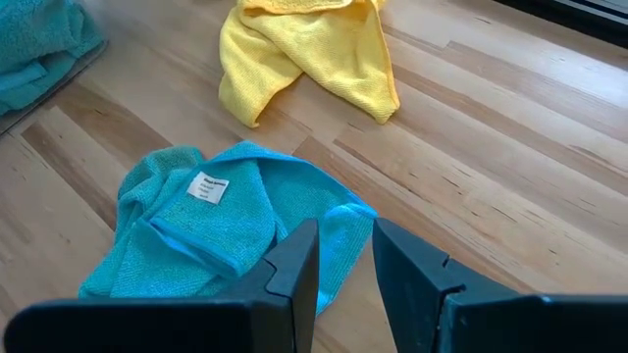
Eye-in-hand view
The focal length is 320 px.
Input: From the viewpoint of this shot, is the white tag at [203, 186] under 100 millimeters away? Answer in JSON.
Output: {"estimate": false}
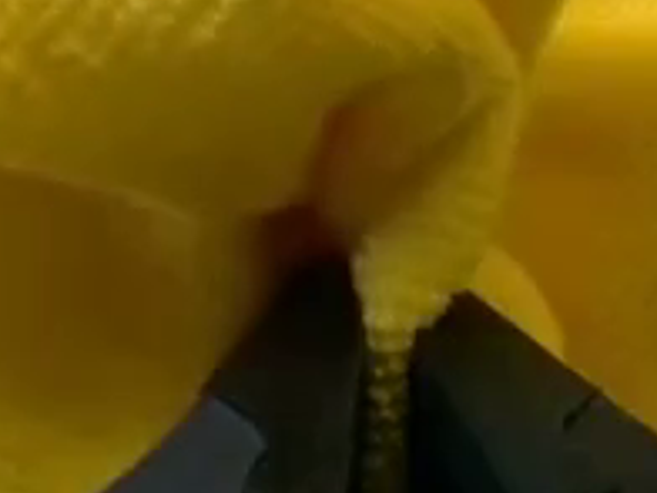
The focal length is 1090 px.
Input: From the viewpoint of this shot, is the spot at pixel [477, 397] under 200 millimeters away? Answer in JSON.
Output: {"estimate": true}
